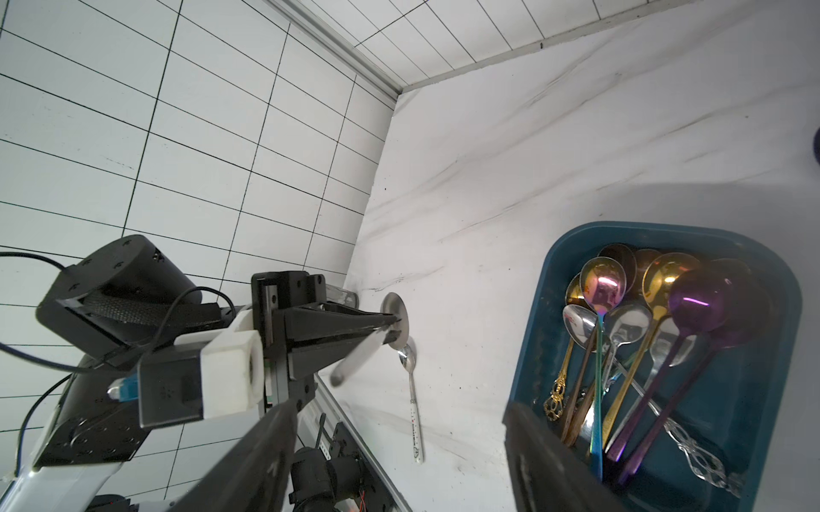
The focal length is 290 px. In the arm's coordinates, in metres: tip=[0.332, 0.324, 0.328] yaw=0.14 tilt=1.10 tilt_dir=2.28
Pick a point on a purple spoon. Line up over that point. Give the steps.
Purple spoon: pixel (698, 294)
Where the gripper would land: (620, 396)
Gap right in the picture ~ 0.078 m
Gap up in the picture ~ 0.076 m
Picture right, in the arm's axes = (cos(yaw), sin(yaw)) = (cos(0.14), sin(0.14)) = (0.990, 0.140)
Picture up, in the arm's axes = (-sin(yaw), cos(yaw)) = (-0.140, 0.990)
Move = gap right * picture right + gap up * picture up = 0.078 * (0.990, 0.140) + 0.076 * (-0.140, 0.990) = (0.067, 0.086) m
New position = tip + move = (0.332, 0.324) + (0.067, 0.086) = (0.399, 0.410) m
Distance to move = sqrt(0.067**2 + 0.086**2) = 0.109 m
Lined up to begin with (within 0.02 m)? 0.109 >= 0.02, so no
